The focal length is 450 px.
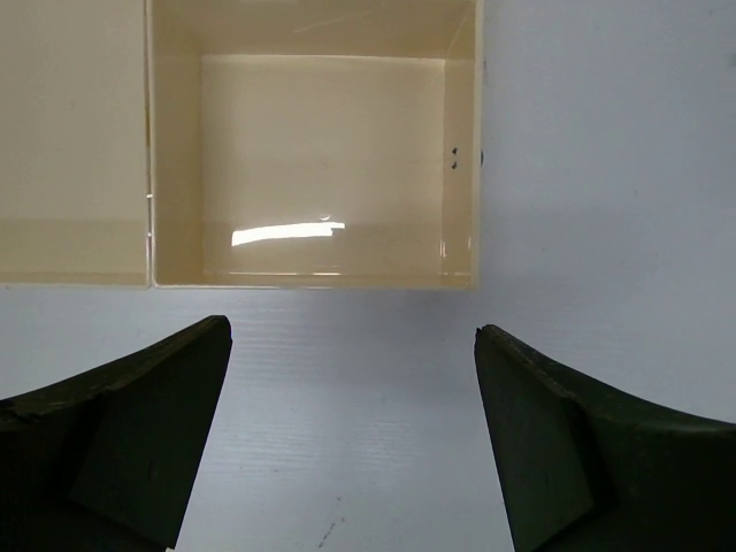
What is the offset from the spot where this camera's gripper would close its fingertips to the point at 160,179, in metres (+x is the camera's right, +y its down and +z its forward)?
(-0.100, -0.068, 0.080)

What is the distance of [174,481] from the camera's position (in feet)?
0.36

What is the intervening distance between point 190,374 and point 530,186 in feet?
0.83

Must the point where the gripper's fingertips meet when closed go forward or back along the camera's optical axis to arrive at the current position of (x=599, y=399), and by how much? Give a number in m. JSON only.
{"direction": "back", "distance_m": 0.067}

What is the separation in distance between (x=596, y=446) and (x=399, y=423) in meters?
0.25

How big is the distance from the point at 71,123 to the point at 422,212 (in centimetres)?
23.3

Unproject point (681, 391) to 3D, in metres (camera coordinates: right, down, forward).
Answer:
(0.217, 0.077, 0.310)

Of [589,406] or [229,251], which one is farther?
[229,251]

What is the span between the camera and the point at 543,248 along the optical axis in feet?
0.99

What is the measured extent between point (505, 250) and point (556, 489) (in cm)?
23.2

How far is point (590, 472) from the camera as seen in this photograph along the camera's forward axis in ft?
0.24

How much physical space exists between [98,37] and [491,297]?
30.4 centimetres

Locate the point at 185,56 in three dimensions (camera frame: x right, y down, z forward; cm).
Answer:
(-10.6, -13.0, 26.1)

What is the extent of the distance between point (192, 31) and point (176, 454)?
24.3 cm

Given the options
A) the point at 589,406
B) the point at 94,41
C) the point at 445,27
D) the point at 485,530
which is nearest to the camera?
the point at 589,406

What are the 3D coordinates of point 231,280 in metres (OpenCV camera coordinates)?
(-0.090, 0.000, 0.297)

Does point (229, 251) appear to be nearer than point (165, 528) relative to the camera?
No

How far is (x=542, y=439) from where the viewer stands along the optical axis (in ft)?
0.30

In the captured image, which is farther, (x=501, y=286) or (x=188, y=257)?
(x=501, y=286)

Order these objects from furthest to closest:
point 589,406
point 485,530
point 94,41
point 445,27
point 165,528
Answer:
1. point 485,530
2. point 94,41
3. point 445,27
4. point 165,528
5. point 589,406

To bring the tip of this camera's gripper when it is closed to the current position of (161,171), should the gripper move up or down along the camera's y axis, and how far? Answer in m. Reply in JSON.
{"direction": "up", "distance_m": 0.072}

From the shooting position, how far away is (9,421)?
6.3 centimetres

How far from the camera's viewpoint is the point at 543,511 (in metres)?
0.09

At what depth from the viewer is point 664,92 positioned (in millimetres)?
296

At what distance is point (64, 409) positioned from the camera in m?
0.07

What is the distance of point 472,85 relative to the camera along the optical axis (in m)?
0.23

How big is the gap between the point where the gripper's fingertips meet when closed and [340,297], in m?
0.15
